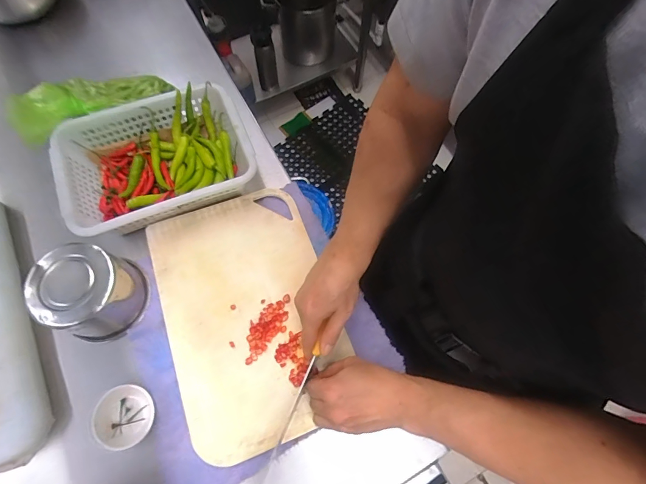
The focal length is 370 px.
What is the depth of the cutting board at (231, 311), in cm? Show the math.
Endpoints: (214, 204), (269, 451)
True size: about 35.6 cm
Size in pixels = sqrt((269 - 214)^2 + (451 - 204)^2) = 253 px
Distance = focal length * true size / size in pixels = 370 * 35.6 / 253 = 52.1 cm
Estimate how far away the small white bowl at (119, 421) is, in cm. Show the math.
Endpoints: (122, 384), (122, 450)
True size: about 8.4 cm
Size in pixels = 450 - 384 = 66 px
Distance = focal length * true size / size in pixels = 370 * 8.4 / 66 = 47.1 cm
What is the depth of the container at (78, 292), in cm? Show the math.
Endpoints: (23, 292), (149, 292)
True size: about 16.7 cm
Size in pixels = 149 - 23 = 126 px
Distance = focal length * true size / size in pixels = 370 * 16.7 / 126 = 49.0 cm
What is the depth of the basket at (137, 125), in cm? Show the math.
Endpoints: (56, 191), (248, 135)
True size: about 30.6 cm
Size in pixels = sqrt((248 - 56)^2 + (191 - 135)^2) = 200 px
Distance = focal length * true size / size in pixels = 370 * 30.6 / 200 = 56.6 cm
